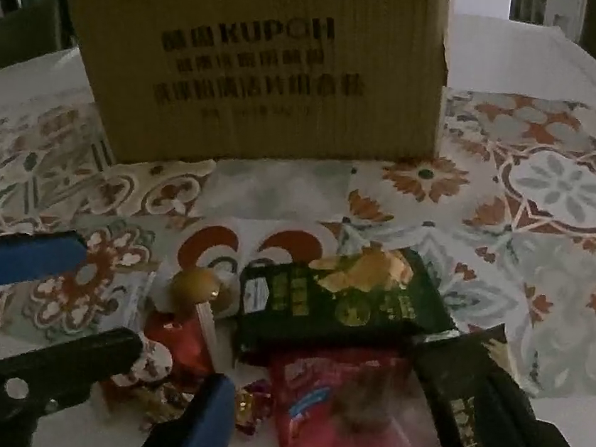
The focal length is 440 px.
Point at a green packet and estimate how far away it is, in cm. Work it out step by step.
Location: (374, 295)
Endpoints: (240, 307), (437, 292)
Size in pixels = √((437 − 240)² + (307 − 292)²) = 198 px
Real size ≈ 8.3 cm
Distance = focal length × real size ÷ size in pixels = 440 × 8.3 ÷ 198 = 18.4 cm
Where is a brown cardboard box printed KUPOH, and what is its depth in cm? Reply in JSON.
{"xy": [287, 38], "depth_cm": 21.3}
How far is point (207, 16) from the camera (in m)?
0.20
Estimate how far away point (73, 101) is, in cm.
39.9
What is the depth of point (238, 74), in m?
0.23
